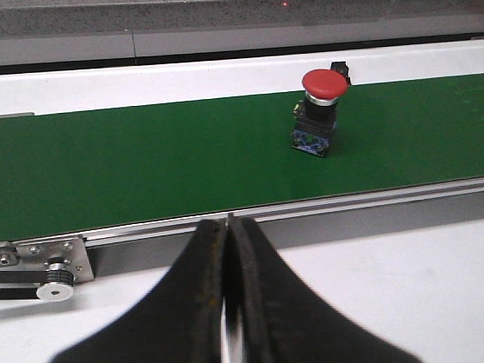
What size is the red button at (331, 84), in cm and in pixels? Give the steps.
Real size: about 3.7 cm
Edges: (302, 84), (348, 84)
Size in the image = 348 - 302 = 46 px
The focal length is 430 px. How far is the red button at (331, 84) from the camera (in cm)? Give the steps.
Depth = focal length * real size / size in the image = 430 * 3.7 / 46 = 34.6 cm
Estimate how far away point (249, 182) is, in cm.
37.4
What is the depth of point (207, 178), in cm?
37.7
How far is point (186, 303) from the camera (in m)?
0.07
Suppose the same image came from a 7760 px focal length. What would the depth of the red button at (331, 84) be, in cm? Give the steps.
Depth = focal length * real size / size in the image = 7760 * 3.7 / 46 = 624.2 cm
